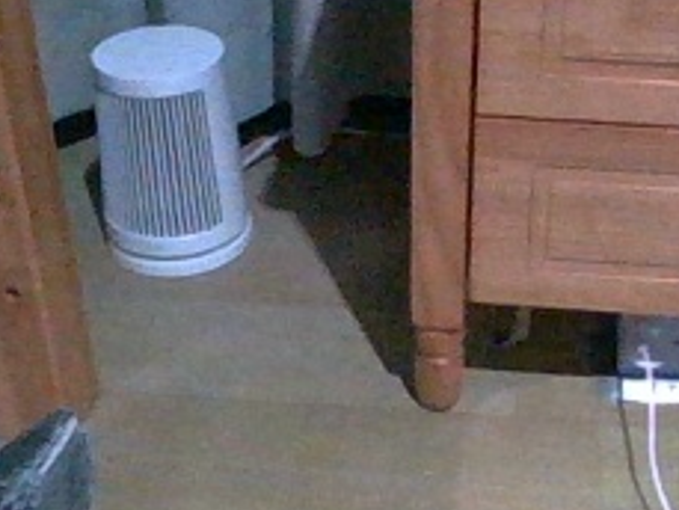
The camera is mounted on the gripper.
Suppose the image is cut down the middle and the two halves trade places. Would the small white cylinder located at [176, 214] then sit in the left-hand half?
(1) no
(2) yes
(1) no
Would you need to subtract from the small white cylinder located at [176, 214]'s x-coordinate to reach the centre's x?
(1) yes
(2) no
(2) no
